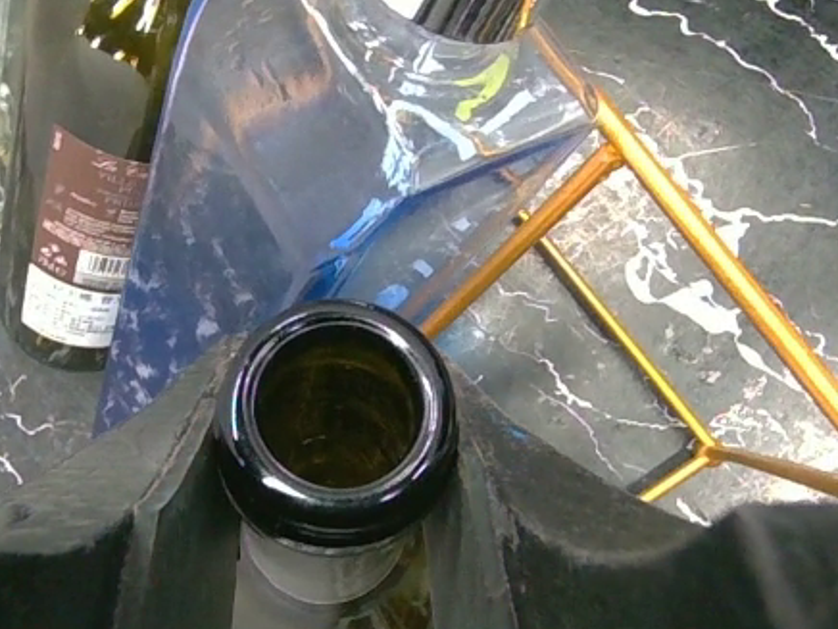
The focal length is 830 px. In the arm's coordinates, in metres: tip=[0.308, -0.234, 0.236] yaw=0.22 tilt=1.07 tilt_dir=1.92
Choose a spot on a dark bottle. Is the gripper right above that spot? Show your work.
Dark bottle: pixel (335, 426)
Spot straight below the gripper: (332, 361)
Offset right in the picture ≈ 0.007 m
Offset up in the picture ≈ -0.011 m
Picture right, in the arm's axes = (cos(yaw), sin(yaw)) = (cos(0.22), sin(0.22)) = (0.976, 0.218)
Picture up, in the arm's axes = (-sin(yaw), cos(yaw)) = (-0.218, 0.976)
Move = offset right × picture right + offset up × picture up = 0.007 × (0.976, 0.218) + (-0.011) × (-0.218, 0.976) = (0.009, -0.009) m
New position = tip + move = (0.308, -0.234) + (0.009, -0.009) = (0.317, -0.243) m
Distance to move = √(0.009² + (-0.009)²) = 0.013 m
Lined up (within 0.02 m)? 0.013 < 0.02, so yes
